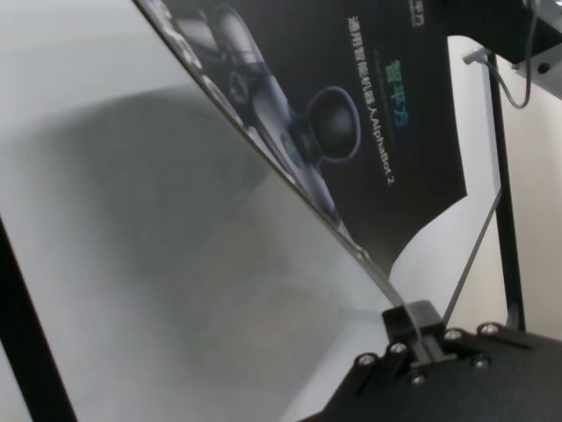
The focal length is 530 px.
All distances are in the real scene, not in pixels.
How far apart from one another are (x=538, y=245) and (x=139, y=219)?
143.1cm

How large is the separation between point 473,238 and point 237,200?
0.794 meters

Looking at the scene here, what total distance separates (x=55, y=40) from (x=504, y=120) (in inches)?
53.20

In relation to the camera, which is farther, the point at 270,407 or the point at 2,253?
the point at 270,407

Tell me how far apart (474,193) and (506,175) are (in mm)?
329

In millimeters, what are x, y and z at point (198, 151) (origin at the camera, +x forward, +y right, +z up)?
(344, -58, 45)

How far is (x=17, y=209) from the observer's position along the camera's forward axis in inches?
9.27

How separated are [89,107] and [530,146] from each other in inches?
54.13

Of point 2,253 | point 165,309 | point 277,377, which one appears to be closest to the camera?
point 2,253

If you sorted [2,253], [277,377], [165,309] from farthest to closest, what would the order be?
1. [277,377]
2. [165,309]
3. [2,253]

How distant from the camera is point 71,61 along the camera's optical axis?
0.267 metres

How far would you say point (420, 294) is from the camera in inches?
29.05

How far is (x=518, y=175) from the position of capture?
57.24 inches

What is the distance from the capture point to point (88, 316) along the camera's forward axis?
0.262 meters

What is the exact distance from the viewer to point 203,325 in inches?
13.12

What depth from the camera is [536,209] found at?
146.4 centimetres

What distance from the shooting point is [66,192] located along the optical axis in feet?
0.846

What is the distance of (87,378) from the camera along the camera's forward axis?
0.845 feet

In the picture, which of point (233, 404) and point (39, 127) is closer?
point (39, 127)

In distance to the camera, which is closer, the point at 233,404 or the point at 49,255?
the point at 49,255

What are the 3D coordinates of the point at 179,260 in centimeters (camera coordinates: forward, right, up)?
(32.0, -6.5, -2.4)

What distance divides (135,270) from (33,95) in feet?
0.333

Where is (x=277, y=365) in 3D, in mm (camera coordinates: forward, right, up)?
(399, -8, -109)
